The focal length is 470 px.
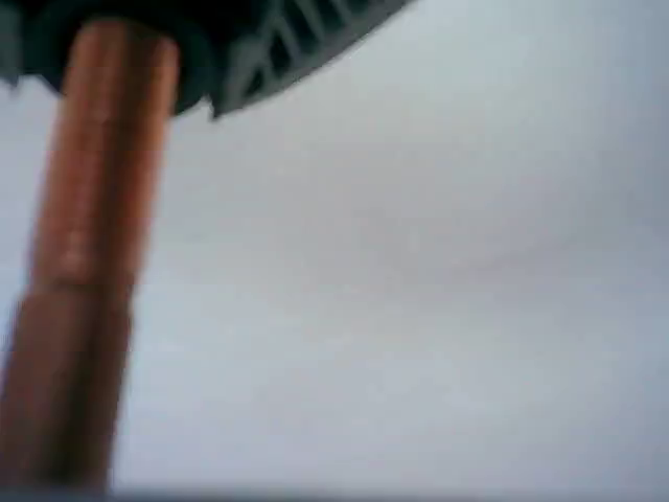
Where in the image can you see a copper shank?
(99, 208)

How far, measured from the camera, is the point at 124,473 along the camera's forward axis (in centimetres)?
22.4
